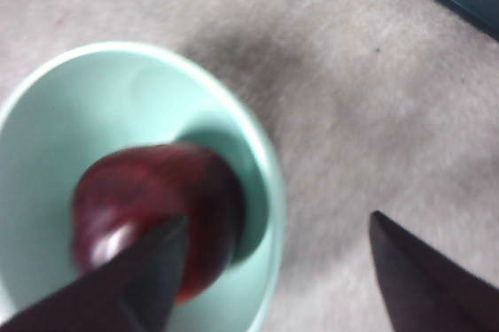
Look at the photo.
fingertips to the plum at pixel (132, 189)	5.2 cm.
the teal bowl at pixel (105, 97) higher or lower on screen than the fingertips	Higher.
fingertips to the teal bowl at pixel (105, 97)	8.7 cm.
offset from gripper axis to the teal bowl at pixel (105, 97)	6.8 cm left and 2.7 cm up.
